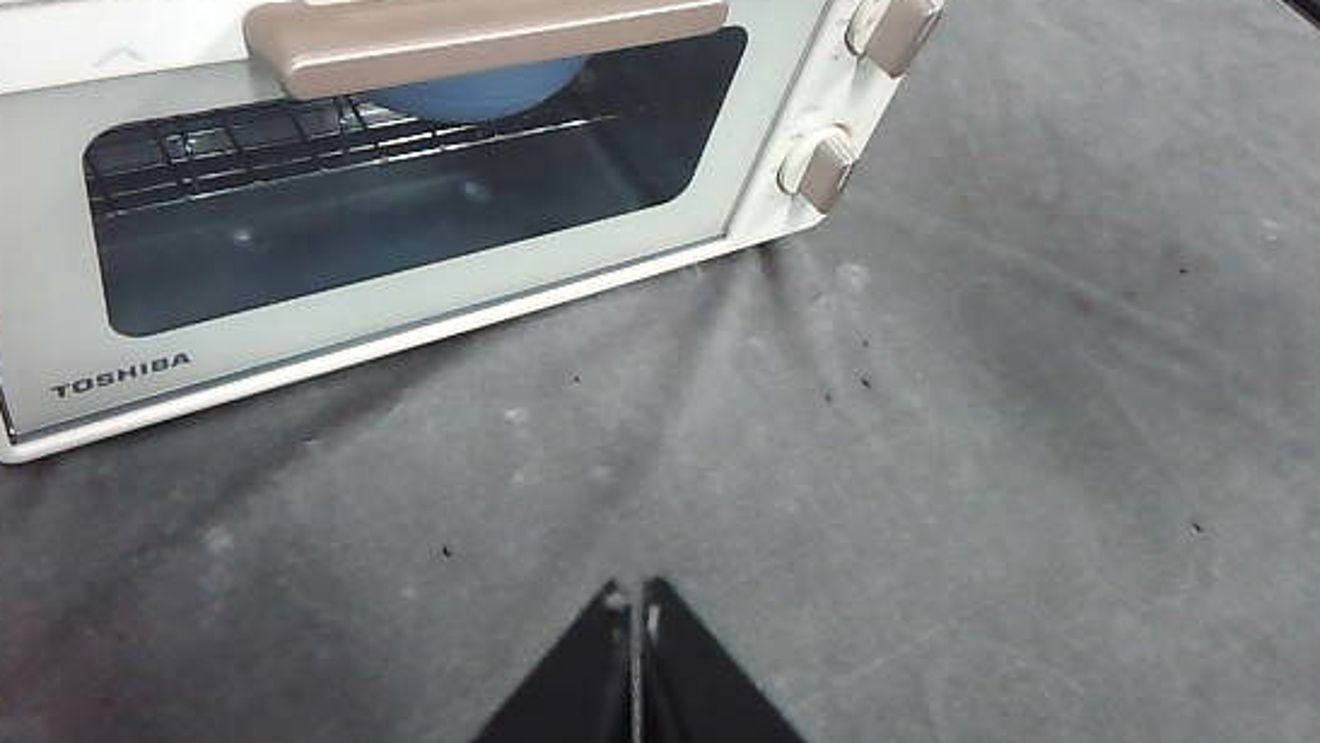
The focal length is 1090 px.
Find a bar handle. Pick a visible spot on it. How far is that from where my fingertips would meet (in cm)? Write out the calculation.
Where the fingertips would meet: at (637, 572), depth ≈ 13.3 cm
Bar handle: at (322, 49), depth ≈ 26.6 cm
Forward = object depth - fingertip depth = 26.6 - 13.3 = 13.3 cm
Right of the fingertips ≈ -7.6 cm
Down from the fingertips ≈ -10.0 cm
Straight-line distance = √(forward² + right² + down²) = √(13.3² + (-7.6)² + (-10.0)²) = 18.3 cm
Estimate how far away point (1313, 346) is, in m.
0.633
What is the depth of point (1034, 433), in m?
0.528
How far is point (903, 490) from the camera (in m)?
0.484
